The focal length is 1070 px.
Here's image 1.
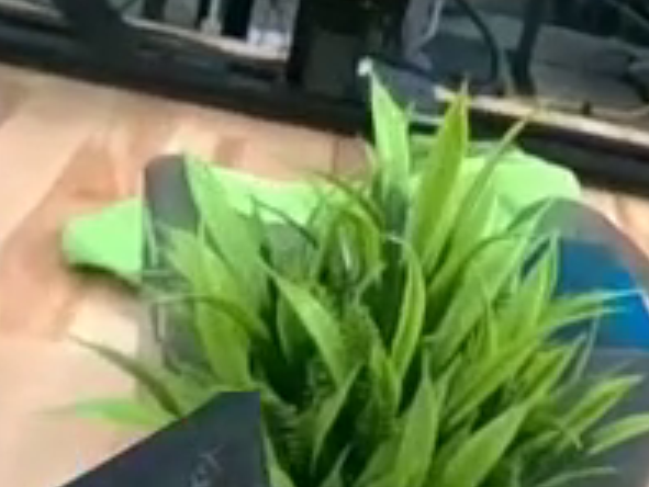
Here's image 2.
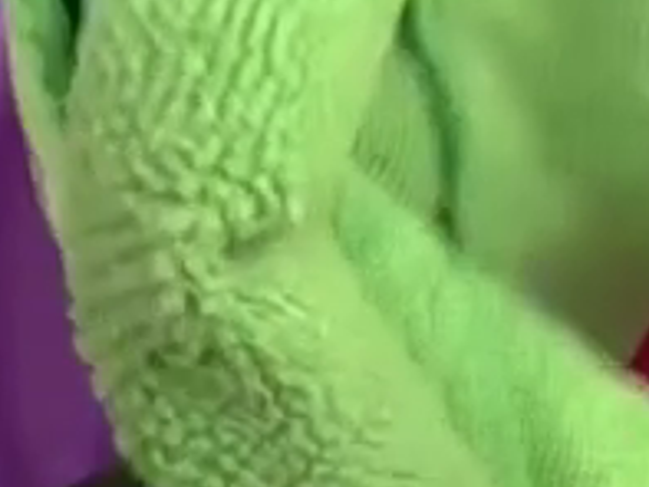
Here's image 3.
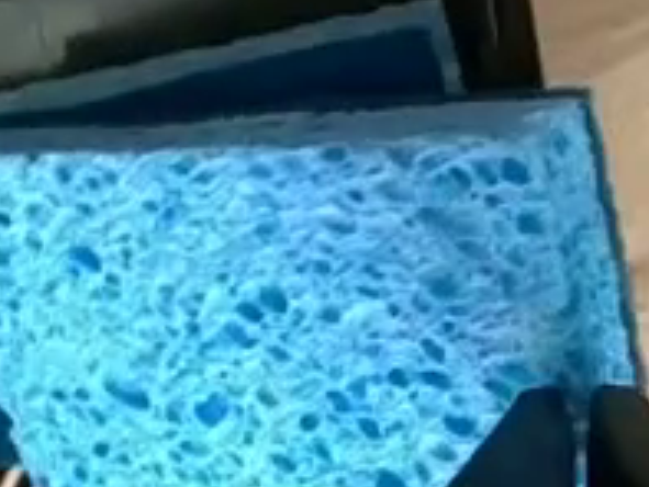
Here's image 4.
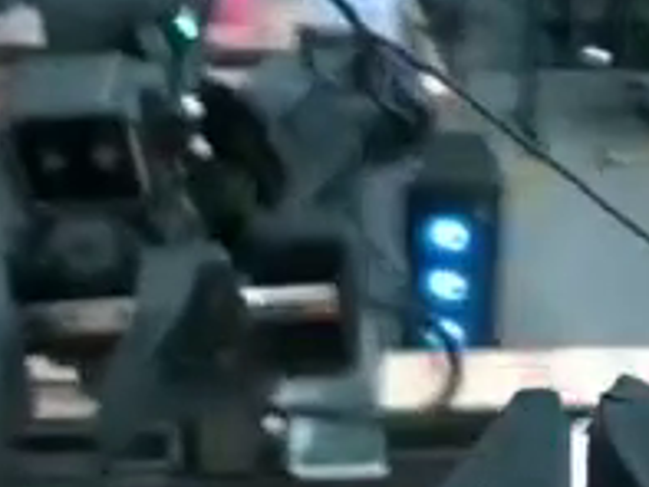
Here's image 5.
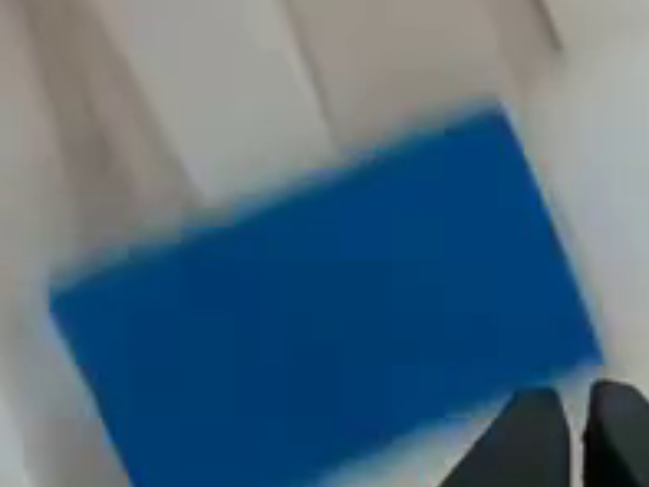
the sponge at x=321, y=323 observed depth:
9.7 in
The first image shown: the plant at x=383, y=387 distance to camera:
8.5 in
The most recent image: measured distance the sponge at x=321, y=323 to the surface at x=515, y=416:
5.9 in
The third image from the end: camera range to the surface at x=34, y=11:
7.1 in
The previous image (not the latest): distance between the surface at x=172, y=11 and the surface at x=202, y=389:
5.9 in
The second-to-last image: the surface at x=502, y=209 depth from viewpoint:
92.1 in
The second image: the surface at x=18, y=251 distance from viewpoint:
7.6 in
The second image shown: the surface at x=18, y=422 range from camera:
7.8 in
